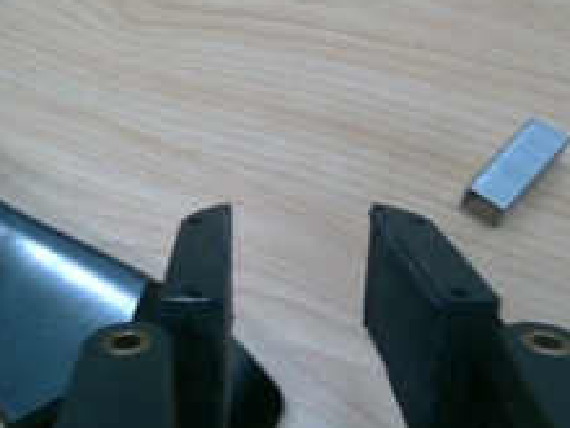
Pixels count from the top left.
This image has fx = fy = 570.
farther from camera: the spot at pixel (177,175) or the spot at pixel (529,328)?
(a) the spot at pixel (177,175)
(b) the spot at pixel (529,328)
a

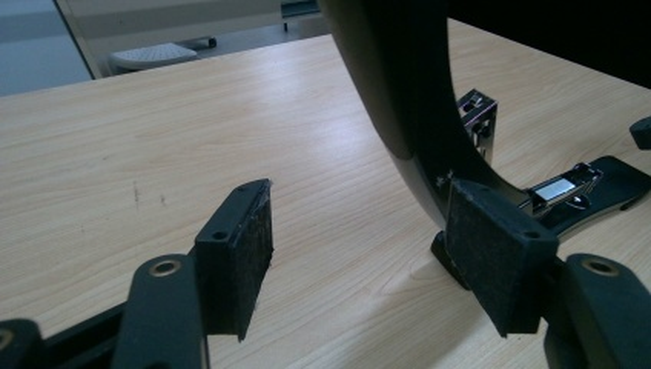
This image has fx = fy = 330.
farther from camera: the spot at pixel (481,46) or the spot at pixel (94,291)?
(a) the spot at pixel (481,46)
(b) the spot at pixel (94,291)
a

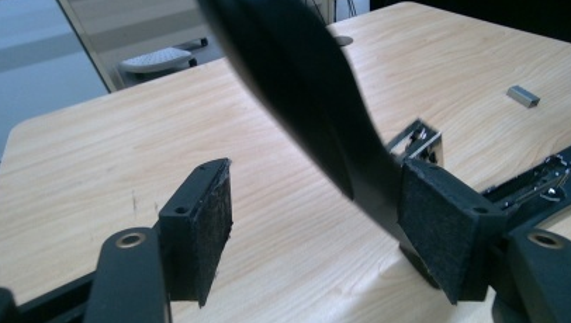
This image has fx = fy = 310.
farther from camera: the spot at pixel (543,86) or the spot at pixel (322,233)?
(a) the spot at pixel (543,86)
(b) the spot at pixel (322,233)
a

